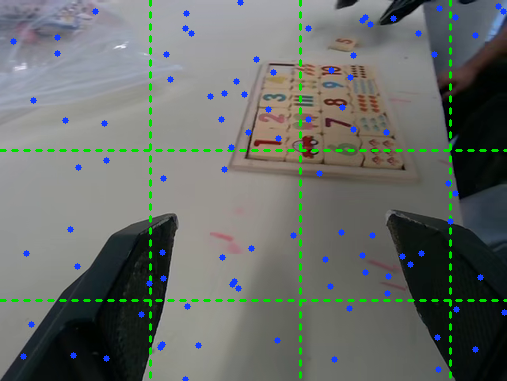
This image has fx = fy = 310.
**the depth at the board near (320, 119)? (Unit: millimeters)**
The board near (320, 119) sits about 267 millimetres away.

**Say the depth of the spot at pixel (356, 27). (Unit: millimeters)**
465 millimetres, roughly.

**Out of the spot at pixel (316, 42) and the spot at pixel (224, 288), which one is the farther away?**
I'd go with the spot at pixel (316, 42).

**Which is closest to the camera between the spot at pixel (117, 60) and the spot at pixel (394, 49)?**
The spot at pixel (117, 60) sits closer.

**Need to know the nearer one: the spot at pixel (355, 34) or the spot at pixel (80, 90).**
Closer: the spot at pixel (80, 90)

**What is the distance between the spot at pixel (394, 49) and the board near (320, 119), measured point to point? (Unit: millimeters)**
Best guess: 218 millimetres.

